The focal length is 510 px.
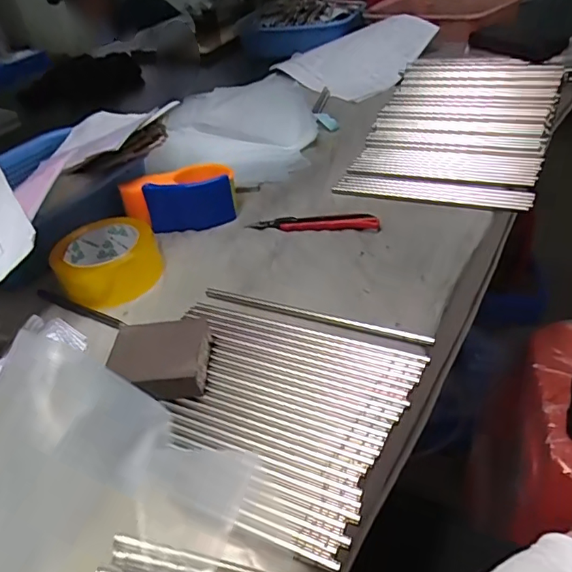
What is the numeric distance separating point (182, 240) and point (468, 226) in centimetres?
32.7

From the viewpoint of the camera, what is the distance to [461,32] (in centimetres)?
94.7

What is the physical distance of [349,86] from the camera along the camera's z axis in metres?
0.949

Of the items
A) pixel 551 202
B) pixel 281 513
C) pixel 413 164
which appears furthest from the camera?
pixel 551 202

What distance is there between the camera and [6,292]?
1.818 ft

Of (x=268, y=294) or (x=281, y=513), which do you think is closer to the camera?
(x=281, y=513)

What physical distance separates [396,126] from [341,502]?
56.2cm

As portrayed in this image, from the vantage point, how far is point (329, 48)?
93.9 centimetres

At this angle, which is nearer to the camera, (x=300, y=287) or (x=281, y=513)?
(x=281, y=513)

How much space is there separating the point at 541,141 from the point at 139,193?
1.677 ft

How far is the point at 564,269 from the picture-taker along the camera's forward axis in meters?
1.395

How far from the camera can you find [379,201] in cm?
61.4

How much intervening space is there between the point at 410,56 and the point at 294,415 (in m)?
0.717

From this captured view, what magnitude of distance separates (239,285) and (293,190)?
202 millimetres

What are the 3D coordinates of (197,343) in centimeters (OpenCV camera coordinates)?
(-7.4, 4.8, 42.9)

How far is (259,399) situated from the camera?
405mm

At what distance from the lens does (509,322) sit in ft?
4.530

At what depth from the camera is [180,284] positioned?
1.760 feet

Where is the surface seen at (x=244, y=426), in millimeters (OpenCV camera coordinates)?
(-31, 106, 387)

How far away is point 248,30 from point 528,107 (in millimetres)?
649

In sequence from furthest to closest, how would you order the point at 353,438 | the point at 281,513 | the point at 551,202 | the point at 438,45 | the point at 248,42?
the point at 551,202 → the point at 248,42 → the point at 438,45 → the point at 353,438 → the point at 281,513

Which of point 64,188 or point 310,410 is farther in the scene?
point 64,188

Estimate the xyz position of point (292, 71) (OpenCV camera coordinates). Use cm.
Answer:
(1.2, -40.6, 97.3)
